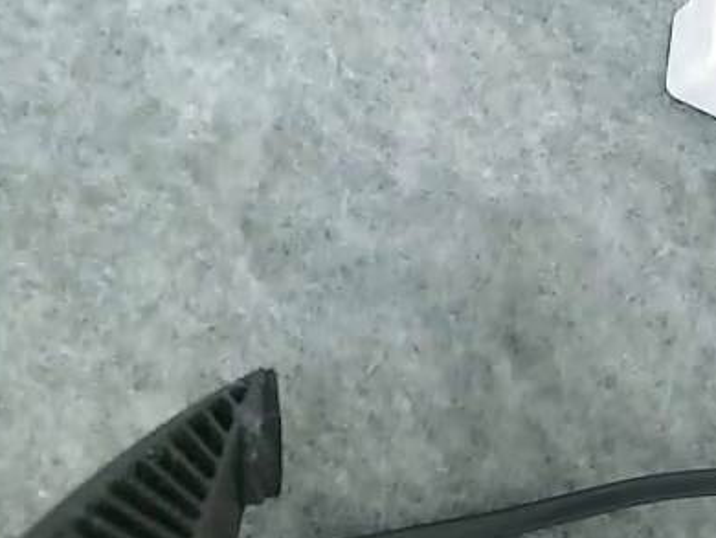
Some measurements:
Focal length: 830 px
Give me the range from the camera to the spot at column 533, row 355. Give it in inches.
around 7.0in
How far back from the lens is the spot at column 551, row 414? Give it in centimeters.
around 17.5cm
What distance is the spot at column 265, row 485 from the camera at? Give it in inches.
around 4.8in
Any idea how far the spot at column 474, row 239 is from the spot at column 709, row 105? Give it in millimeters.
around 82mm
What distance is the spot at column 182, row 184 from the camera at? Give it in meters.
around 0.165m
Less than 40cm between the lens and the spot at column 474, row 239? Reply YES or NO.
YES
